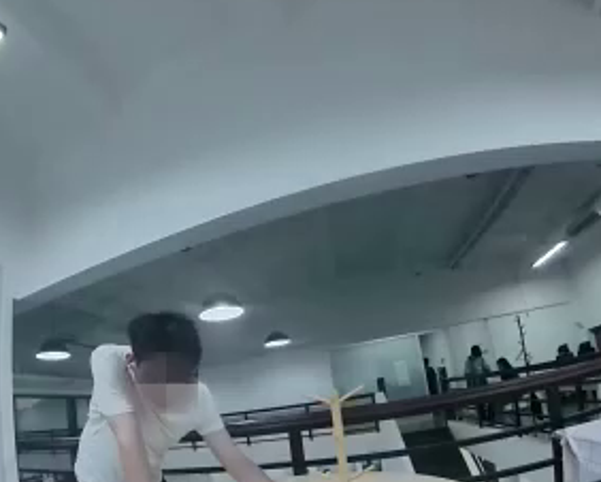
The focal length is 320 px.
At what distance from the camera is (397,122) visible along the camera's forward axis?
6.435ft

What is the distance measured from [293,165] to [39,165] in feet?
7.789

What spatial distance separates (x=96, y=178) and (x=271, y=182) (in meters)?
1.437

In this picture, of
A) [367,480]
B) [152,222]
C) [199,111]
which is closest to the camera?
[367,480]

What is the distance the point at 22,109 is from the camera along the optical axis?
2.022 meters

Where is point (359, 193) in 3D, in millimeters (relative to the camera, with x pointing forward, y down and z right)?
(1944, -274, 331)

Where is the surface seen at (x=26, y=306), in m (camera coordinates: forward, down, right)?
(2.015, 0.390, -2.211)

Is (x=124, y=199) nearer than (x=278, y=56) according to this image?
Yes

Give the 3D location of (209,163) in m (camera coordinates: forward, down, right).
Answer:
(2.062, -0.510, -0.550)

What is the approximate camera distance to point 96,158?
2367 mm

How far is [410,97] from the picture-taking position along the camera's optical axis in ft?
6.703

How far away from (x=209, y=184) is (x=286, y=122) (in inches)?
23.98

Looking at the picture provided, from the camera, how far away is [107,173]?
7.416 ft

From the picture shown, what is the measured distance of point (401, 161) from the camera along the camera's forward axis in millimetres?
1829

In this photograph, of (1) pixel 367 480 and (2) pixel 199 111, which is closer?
(1) pixel 367 480

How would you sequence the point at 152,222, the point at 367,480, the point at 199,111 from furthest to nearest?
the point at 199,111 > the point at 152,222 > the point at 367,480

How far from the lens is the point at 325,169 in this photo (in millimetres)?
1879

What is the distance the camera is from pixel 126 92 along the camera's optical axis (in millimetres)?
2477

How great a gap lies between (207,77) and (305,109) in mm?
888

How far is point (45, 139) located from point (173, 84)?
3.902 ft

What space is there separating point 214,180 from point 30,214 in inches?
72.27

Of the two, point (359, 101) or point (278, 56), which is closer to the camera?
point (359, 101)

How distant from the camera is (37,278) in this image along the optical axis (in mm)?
1961
